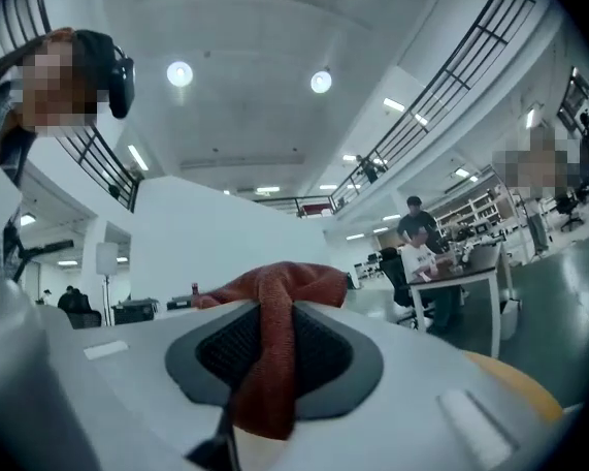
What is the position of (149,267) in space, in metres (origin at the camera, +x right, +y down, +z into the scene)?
(-2.288, 0.543, 1.861)

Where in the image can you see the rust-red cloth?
(280, 282)

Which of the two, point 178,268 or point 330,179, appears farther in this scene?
point 330,179

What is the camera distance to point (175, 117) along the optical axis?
9.240ft

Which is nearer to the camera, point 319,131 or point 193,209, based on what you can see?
point 193,209

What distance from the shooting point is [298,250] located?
2942 mm

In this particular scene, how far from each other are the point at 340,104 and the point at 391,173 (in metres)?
2.488

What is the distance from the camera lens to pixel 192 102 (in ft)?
8.780

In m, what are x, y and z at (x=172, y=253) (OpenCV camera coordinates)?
(-1.930, 0.316, 2.061)

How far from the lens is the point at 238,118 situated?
3.581 m

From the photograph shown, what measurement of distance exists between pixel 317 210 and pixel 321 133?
2628mm

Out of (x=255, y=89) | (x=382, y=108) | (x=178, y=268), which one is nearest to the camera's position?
(x=178, y=268)

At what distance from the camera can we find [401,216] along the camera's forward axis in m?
2.969

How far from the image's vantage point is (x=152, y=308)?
145.3 centimetres

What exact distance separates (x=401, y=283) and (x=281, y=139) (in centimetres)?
515.5

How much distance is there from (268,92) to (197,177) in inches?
163.35

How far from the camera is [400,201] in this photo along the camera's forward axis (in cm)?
293.2

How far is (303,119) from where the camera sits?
4.081 m
